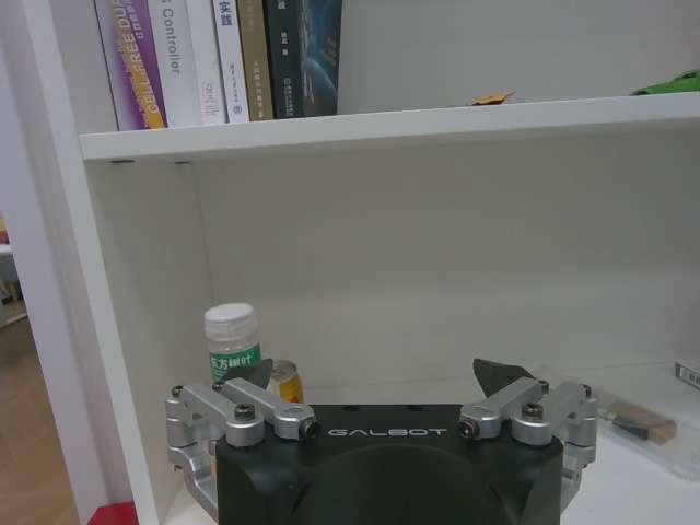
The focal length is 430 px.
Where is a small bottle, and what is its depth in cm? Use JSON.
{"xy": [230, 323], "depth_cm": 33.0}
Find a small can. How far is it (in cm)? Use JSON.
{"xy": [288, 387], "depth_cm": 45.9}
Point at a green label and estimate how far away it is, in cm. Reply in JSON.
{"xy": [222, 361], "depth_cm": 33.3}
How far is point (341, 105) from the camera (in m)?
0.54
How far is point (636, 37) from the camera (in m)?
0.52
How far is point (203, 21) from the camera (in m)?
0.34
